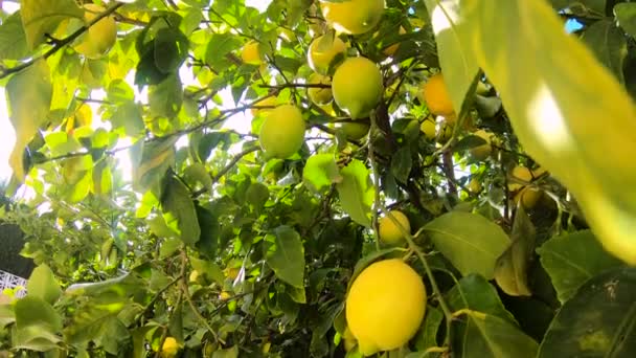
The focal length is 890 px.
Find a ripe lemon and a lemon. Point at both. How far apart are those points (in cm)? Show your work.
Ripe lemon: at (358, 87), depth ≈ 98.8 cm
Lemon: at (385, 306), depth ≈ 76.7 cm
Difference in the image plane ≈ 21.2 cm
Depth difference = 98.8 - 76.7 = 22.1 cm
Distance = √(difference in the image plane² + depth difference²) = √(21.2² + 22.1²) = 30.6 cm
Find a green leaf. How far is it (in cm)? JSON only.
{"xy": [27, 108], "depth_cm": 81.3}
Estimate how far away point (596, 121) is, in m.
0.397
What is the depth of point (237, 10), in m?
1.177
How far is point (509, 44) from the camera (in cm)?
41.8
